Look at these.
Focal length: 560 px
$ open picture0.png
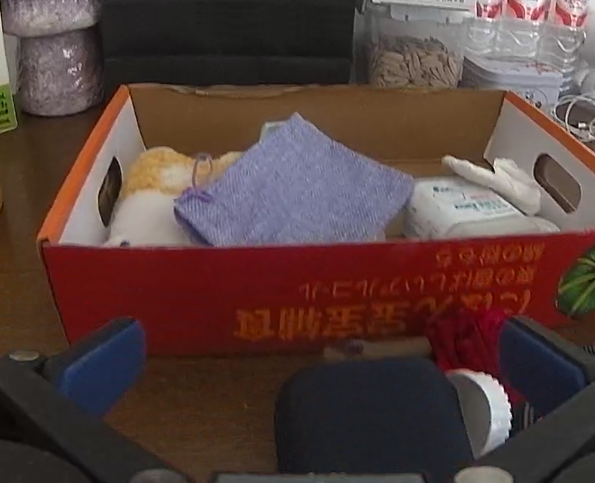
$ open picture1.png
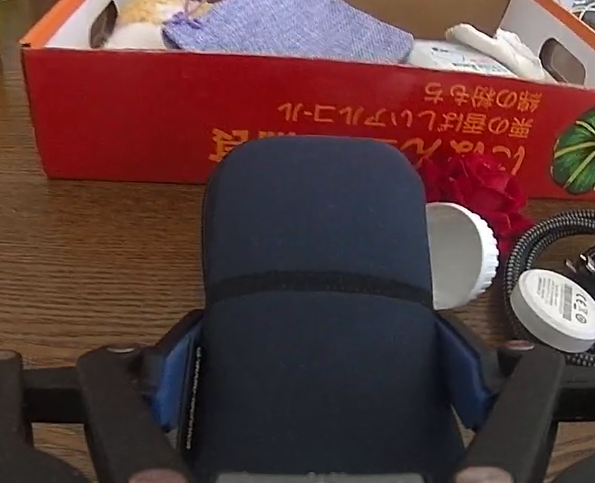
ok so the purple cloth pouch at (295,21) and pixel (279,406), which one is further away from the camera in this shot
The purple cloth pouch at (295,21) lies farther out.
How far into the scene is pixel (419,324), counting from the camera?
Looks like 12.7 centimeters.
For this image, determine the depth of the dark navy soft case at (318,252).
Estimated at 13.5 centimeters.
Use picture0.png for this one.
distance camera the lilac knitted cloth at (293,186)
That's 33.5 centimeters.
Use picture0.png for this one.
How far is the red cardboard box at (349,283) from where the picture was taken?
Maybe 25.6 centimeters.
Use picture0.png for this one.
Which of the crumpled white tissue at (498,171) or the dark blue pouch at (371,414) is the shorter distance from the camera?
The dark blue pouch, I think.
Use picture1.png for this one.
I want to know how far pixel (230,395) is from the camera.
11.9 centimeters, roughly.
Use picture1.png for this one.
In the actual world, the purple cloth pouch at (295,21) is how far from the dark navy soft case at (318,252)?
It's about 22.4 centimeters.
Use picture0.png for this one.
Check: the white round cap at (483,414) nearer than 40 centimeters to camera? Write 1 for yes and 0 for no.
1
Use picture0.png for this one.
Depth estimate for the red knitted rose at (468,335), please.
25.0 centimeters, roughly.
